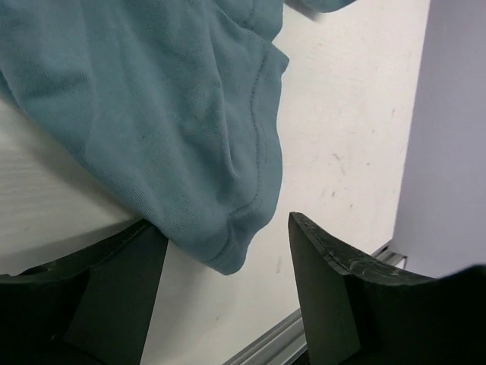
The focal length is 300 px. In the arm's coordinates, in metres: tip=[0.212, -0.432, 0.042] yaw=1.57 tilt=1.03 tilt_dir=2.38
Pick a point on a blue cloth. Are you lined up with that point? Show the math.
Blue cloth: pixel (157, 91)
Spot straight below the gripper: (222, 217)
Offset right in the image ≈ -0.026 m
Offset up in the image ≈ 0.060 m
Image right, in the arm's axes = (cos(yaw), sin(yaw)) = (cos(1.57), sin(1.57)) = (0.001, 1.000)
Image up, in the arm's axes = (-sin(yaw), cos(yaw)) = (-1.000, 0.001)
Move = offset right · image right + offset up · image up = -0.026 · (0.001, 1.000) + 0.060 · (-1.000, 0.001) = (-0.060, -0.026) m
Target = tip + move = (0.212, -0.432) + (-0.060, -0.026) = (0.152, -0.458) m
Distance to move = √((-0.060)² + (-0.026)²) = 0.065 m
Lined up (within 0.02 m)? 0.065 ≥ 0.02, so no
